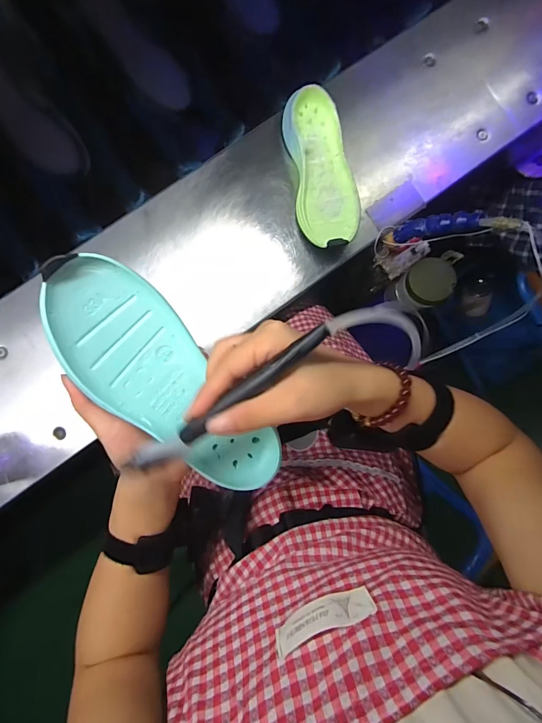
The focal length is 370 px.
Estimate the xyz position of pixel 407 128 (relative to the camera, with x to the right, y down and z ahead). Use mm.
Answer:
(214, -364, 574)

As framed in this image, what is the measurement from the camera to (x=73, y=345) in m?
0.263

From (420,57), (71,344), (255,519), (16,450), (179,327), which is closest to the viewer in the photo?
(71,344)

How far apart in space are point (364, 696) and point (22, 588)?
1432 millimetres

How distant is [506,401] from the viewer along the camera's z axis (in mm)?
1223

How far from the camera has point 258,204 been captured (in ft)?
1.781

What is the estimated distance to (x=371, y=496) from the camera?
0.407m

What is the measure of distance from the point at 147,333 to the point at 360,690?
0.855ft

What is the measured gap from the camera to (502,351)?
1141 mm

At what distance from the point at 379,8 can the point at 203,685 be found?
0.927m

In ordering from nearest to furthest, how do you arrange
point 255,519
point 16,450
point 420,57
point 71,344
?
1. point 71,344
2. point 255,519
3. point 16,450
4. point 420,57

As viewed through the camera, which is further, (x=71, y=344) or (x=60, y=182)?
(x=60, y=182)

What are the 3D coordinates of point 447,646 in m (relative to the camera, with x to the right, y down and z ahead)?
(0.093, 0.151, 0.194)

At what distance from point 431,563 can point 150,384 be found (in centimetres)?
25.2

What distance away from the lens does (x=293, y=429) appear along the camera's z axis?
1.555 feet

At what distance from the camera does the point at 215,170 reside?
54.2 cm

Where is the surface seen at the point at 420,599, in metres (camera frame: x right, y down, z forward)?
(0.095, 0.150, 0.231)

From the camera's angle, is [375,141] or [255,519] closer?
[255,519]

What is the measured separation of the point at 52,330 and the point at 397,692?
29.4 cm

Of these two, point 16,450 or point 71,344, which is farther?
point 16,450

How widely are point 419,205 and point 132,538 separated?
58.5 centimetres

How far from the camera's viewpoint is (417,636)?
20.5cm

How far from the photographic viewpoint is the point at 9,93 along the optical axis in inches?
20.36
